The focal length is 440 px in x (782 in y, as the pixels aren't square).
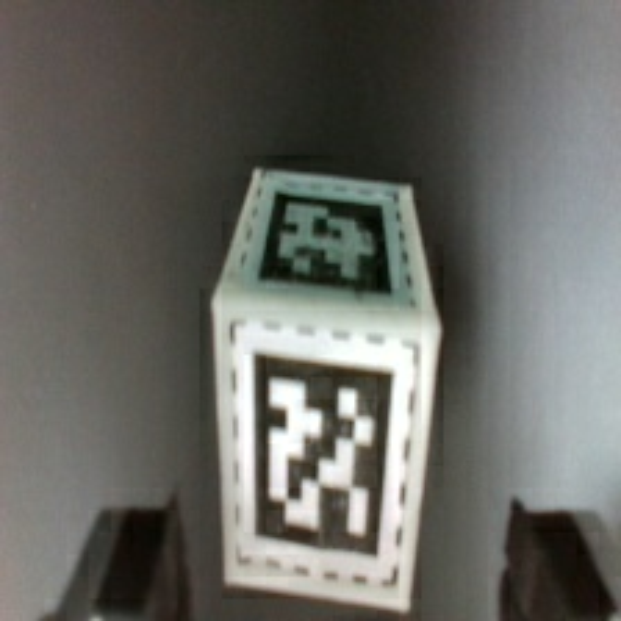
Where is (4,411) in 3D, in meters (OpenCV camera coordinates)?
(-0.076, 0.015, 0.107)

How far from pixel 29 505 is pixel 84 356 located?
35mm

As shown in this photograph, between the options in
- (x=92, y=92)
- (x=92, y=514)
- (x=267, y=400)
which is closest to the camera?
(x=267, y=400)

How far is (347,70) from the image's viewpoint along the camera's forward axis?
0.079m

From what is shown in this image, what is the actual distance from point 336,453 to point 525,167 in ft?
0.155

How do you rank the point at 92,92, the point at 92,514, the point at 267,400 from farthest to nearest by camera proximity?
the point at 92,514, the point at 92,92, the point at 267,400

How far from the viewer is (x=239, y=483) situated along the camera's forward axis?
0.067 meters

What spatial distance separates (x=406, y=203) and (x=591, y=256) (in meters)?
0.037

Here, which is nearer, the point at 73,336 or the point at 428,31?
the point at 428,31

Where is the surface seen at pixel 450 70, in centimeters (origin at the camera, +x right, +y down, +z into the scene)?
(2.4, -2.3, 7.7)

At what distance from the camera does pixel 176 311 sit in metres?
0.095

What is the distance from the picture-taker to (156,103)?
3.28 inches

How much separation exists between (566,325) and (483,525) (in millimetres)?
33

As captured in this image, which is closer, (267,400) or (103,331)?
(267,400)

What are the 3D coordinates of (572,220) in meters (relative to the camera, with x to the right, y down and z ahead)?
(0.048, -0.009, 0.083)

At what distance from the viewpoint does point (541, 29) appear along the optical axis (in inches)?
2.93

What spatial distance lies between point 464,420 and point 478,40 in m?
0.045

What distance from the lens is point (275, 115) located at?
0.082m

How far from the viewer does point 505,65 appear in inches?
3.01

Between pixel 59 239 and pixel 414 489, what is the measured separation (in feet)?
0.255

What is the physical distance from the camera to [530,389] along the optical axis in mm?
93

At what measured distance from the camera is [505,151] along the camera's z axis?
80 mm

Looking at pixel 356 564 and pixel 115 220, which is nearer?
pixel 356 564
